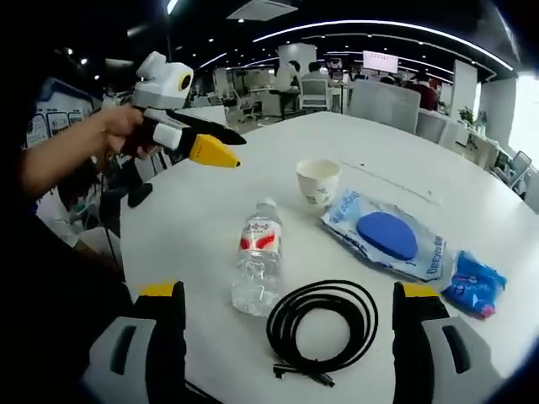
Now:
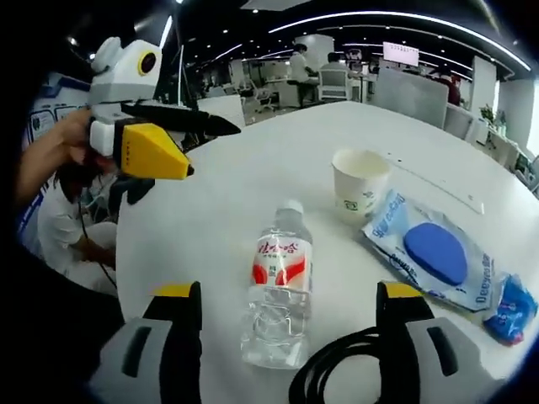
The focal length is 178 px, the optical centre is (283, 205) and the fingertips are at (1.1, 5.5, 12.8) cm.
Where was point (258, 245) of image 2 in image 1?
[244, 227]
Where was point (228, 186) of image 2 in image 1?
[217, 190]
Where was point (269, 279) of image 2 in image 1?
[251, 245]
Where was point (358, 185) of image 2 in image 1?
[314, 184]
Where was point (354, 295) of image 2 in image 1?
[316, 264]
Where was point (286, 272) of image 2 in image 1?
[262, 241]
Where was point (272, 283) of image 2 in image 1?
[252, 248]
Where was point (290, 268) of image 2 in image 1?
[264, 239]
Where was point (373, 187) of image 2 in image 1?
[326, 185]
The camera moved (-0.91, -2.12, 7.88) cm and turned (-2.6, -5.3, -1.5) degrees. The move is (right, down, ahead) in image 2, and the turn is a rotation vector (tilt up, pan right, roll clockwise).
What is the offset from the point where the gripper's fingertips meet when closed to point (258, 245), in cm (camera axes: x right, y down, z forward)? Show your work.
Match in image 1: (244, 227)
Lens distortion: small
Corrected for the turn = (244, 227) rotated by (2.6, 5.3, 1.5) degrees = (261, 218)
Disparity in y = 218 - 245 = -27 px
Pixels from centre = 218 - 205 = 13 px
Depth = (focal length × move down - pixels from centre × move ahead) / disparity = (178 × (-2.12) - 13 × 7.88) / (-27) = (-377.36 - 102.44) / (-27) = -479.8 / (-27) = 17.8 cm
Right of the camera = (x - centre x) × depth / focal length = (258 - 283) × 17.8 / 178 = -2.5 cm
Down from the camera = (y - centre y) × depth / focal length = (245 - 205) × 17.8 / 178 = 4.0 cm
From the fingertips = (right, down, depth) - fingertips = (-2.5, 4.0, 17.8) - (1.1, 5.5, 12.8) = (-3.6, -1.5, 5.0) cm
Between the fingers? no
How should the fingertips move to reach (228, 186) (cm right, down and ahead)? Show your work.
Match in image 1: (217, 190)
Lens distortion: small
Corrected for the turn = (217, 190) rotated by (2.6, 5.3, 1.5) degrees = (235, 181)
Disparity in x = 235 - 228 = 7 px, too small to triangulate
Depth by eye ≈ 33.1 cm
Right of the camera ≈ -10.7 cm
Down from the camera ≈ -3.7 cm
From the fingertips = (right, down, depth) - fingertips = (-10.7, -3.7, 33.1) - (1.1, 5.5, 12.8) = (-11.8, -9.2, 20.3) cm
Between the fingers? no
